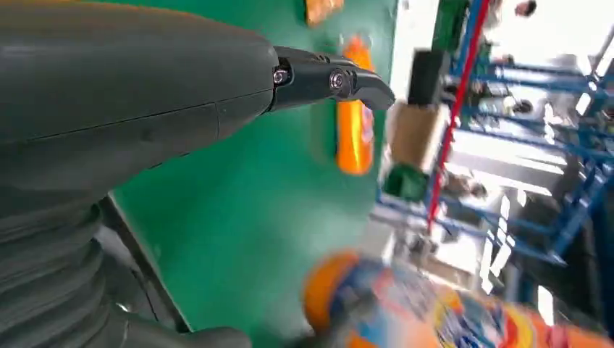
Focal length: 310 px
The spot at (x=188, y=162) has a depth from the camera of three hundred thirty-nine millimetres.
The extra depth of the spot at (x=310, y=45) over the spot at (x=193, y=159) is one hundred forty-five millimetres.
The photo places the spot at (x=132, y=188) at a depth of two hundred eighty-nine millimetres.
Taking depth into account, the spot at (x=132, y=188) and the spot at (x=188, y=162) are sixty-five millimetres apart.
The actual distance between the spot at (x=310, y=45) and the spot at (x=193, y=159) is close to two hundred seventy millimetres.
